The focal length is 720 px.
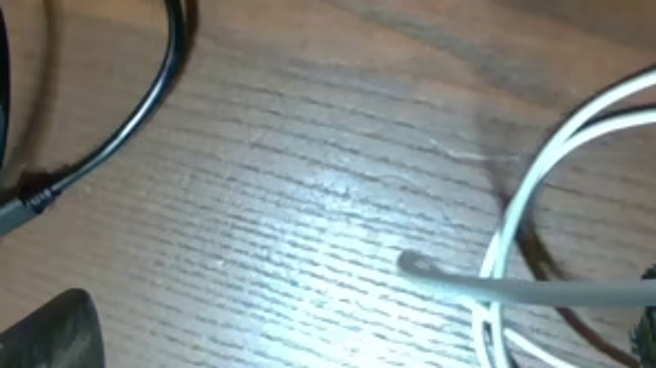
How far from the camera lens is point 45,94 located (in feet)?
0.716

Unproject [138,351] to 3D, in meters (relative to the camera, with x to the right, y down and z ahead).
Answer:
(-0.059, 0.051, 0.234)

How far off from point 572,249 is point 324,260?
0.066 meters

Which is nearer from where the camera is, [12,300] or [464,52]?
[464,52]

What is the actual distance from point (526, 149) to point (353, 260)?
56 millimetres

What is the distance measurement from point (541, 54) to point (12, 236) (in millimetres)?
174

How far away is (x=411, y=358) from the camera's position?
0.668ft

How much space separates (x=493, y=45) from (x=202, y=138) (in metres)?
0.085

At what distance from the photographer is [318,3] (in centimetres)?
18.3

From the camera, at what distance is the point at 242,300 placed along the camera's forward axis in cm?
21.6

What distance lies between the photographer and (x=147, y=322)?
230 millimetres

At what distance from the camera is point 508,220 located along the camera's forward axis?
18.1 cm

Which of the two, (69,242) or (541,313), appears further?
(69,242)

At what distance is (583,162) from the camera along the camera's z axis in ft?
0.570

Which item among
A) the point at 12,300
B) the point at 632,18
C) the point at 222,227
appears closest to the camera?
the point at 632,18

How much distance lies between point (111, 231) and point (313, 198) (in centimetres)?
6.8

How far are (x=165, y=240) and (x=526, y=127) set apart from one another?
111 millimetres

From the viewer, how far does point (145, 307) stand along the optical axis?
22.8cm

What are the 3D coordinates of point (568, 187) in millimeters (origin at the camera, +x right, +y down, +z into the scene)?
(60, 1, 177)

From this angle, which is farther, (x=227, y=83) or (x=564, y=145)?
(x=227, y=83)

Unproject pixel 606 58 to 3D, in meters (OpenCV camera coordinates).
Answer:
(0.066, -0.029, 0.165)

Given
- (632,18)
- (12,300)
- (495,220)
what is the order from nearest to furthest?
(632,18) < (495,220) < (12,300)

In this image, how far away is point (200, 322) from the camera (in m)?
0.224
